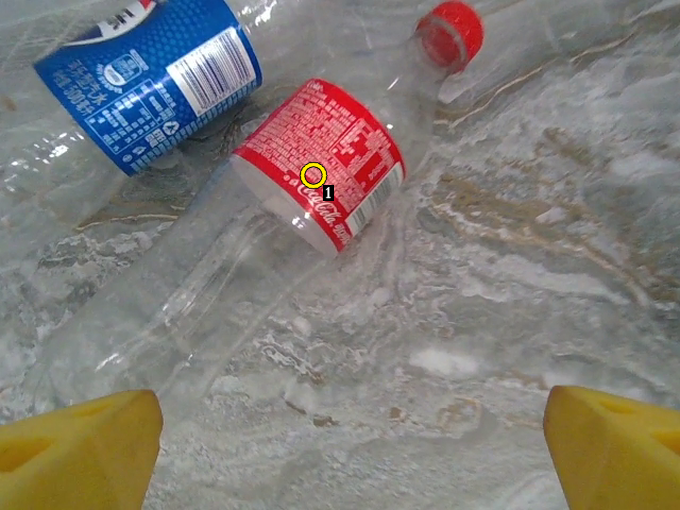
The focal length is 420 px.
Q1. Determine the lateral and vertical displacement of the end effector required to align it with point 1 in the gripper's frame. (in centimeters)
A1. 1.4 cm to the left, then 3.2 cm up

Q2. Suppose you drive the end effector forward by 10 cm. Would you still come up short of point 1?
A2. no

